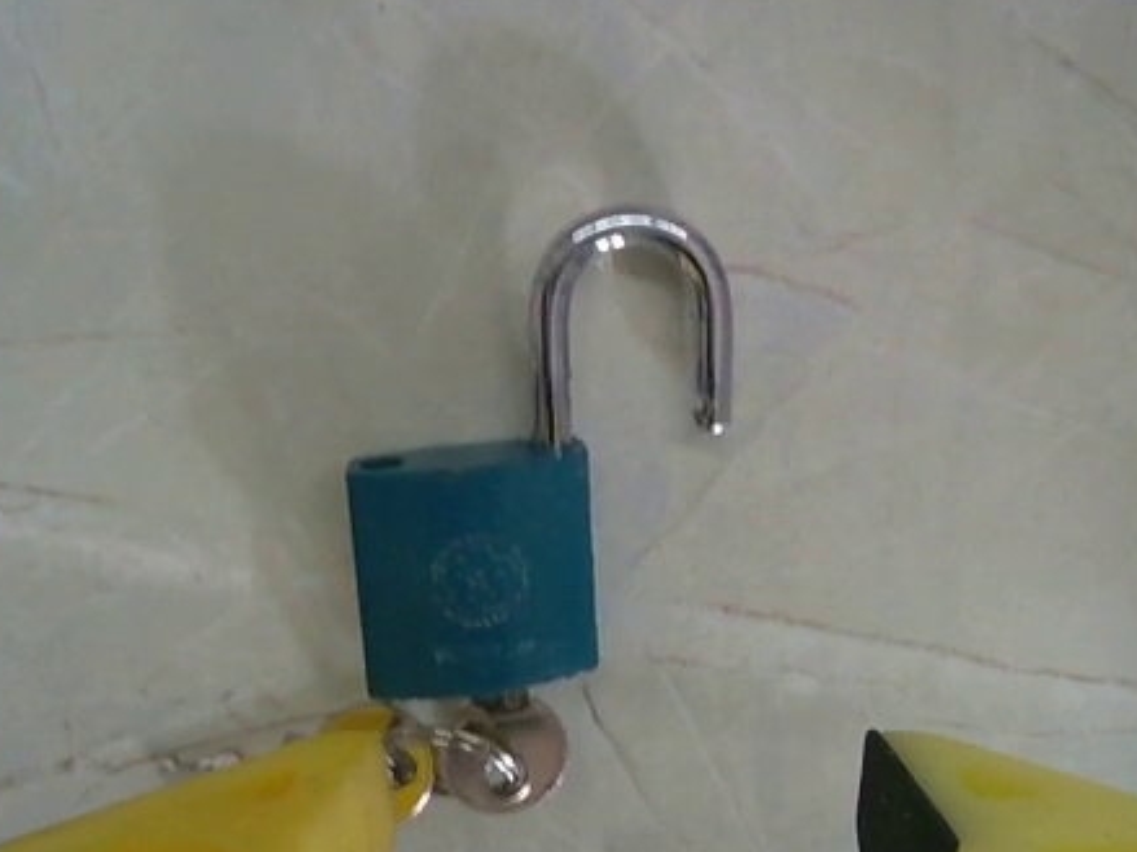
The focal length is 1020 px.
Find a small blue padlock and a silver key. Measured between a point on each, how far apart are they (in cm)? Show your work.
Small blue padlock: pixel (472, 534), depth ≈ 10.1 cm
Silver key: pixel (501, 760), depth ≈ 11.5 cm
Offset in the image plane ≈ 2.7 cm
Depth offset = 11.5 - 10.1 = 1.4 cm
Total distance = √(offset in the image plane² + depth offset²) = √(2.7² + 1.4²) = 3.0 cm
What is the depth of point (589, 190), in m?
0.106
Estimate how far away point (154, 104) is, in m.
0.100
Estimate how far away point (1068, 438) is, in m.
0.117
